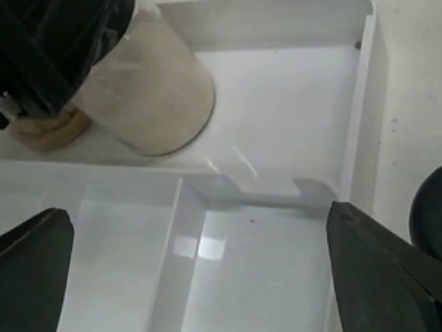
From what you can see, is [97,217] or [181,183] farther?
[97,217]

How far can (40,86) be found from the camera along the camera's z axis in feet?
0.600

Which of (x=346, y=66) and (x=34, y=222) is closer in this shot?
(x=34, y=222)

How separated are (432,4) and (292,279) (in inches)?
6.41

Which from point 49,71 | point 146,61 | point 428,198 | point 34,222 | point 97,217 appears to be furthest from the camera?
point 97,217

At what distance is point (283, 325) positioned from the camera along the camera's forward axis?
264mm

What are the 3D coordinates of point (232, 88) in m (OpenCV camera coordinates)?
(0.006, -0.044, 0.329)

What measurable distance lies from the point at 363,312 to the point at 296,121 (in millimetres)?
197

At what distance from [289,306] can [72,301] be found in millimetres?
119

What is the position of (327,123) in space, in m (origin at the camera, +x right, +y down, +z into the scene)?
(0.055, -0.022, 0.298)

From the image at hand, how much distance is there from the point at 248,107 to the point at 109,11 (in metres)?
0.114

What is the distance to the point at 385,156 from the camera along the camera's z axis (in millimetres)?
281

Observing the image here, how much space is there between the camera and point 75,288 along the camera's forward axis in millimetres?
314

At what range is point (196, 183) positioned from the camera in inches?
11.16

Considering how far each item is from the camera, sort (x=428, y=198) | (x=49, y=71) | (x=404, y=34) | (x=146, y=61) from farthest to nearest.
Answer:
(x=404, y=34) → (x=146, y=61) → (x=49, y=71) → (x=428, y=198)

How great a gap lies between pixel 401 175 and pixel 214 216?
94 millimetres

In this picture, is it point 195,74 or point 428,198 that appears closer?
point 428,198

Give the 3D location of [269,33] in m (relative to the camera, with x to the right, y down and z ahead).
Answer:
(0.027, -0.074, 0.323)

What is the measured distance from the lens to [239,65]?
0.334 metres

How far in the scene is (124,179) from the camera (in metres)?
0.302

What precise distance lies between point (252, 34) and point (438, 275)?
9.86 inches

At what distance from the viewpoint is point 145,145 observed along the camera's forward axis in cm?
31.6

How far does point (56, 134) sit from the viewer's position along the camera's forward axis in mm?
351
